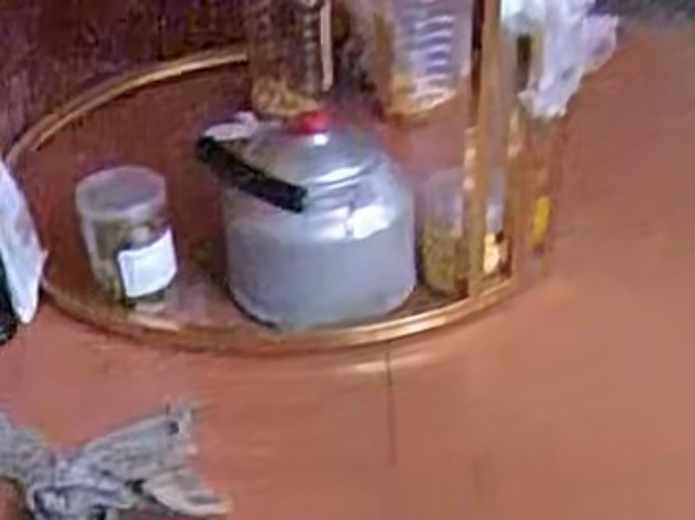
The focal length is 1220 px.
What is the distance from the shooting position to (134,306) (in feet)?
4.344

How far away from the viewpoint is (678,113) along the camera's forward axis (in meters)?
1.245

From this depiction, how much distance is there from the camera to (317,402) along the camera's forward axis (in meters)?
1.252

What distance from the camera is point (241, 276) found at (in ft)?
4.229

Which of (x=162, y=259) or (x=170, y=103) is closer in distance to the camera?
(x=162, y=259)

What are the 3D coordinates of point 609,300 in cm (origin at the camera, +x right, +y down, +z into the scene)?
(26.7, 4.2, 127.6)

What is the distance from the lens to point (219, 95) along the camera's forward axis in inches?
72.29

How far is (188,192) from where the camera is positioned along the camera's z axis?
4.196 feet

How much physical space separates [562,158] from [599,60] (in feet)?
0.353

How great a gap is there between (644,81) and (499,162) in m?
0.158

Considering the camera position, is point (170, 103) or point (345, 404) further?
point (170, 103)

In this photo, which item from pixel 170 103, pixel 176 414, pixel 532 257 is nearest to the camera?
pixel 176 414

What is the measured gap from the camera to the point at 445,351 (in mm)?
1291

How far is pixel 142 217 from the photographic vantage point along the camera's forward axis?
1262mm

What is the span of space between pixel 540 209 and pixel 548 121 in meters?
0.104

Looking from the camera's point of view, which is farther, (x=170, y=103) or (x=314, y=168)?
(x=170, y=103)

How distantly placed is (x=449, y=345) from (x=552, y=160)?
0.706 ft

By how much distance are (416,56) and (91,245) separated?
1.888ft

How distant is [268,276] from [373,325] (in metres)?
0.122

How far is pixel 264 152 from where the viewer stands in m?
1.306

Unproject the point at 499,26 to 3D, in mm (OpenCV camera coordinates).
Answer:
(140, -216, 1181)

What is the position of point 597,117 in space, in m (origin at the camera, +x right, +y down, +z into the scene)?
(0.244, -0.139, 1.242)

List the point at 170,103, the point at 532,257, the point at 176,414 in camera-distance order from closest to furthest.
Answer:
the point at 176,414 → the point at 532,257 → the point at 170,103
